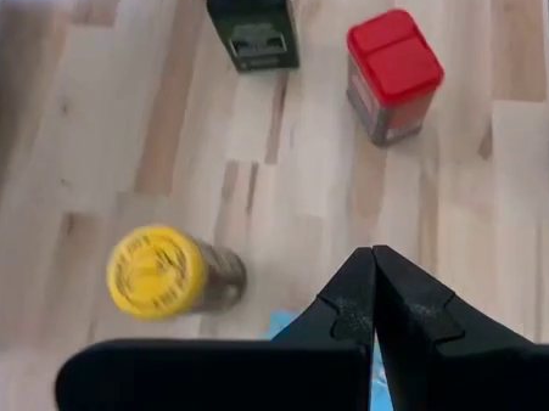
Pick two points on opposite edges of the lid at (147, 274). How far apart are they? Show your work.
True size ≈ 4.6 cm
Edges: (110, 290), (200, 254)
Size in pixels = sqrt((200 - 110)^2 + (290 - 254)^2) = 97 px
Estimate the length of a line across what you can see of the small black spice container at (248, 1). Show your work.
True size ≈ 5.7 cm
Edges: (214, 25), (292, 19)
Size in pixels = sqrt((292 - 214)^2 + (25 - 19)^2) = 78 px
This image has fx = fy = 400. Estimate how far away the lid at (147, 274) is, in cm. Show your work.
Depth = focal length * true size / size in pixels = 400 * 4.6 / 97 = 19.0 cm
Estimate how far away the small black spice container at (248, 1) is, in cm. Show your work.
Depth = focal length * true size / size in pixels = 400 * 5.7 / 78 = 29.2 cm
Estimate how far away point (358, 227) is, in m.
0.313
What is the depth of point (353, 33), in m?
0.264
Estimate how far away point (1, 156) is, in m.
0.341
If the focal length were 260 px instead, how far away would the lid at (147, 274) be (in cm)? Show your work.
Depth = focal length * true size / size in pixels = 260 * 4.6 / 97 = 12.3 cm
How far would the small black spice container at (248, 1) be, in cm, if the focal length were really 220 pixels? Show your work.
Depth = focal length * true size / size in pixels = 220 * 5.7 / 78 = 16.1 cm
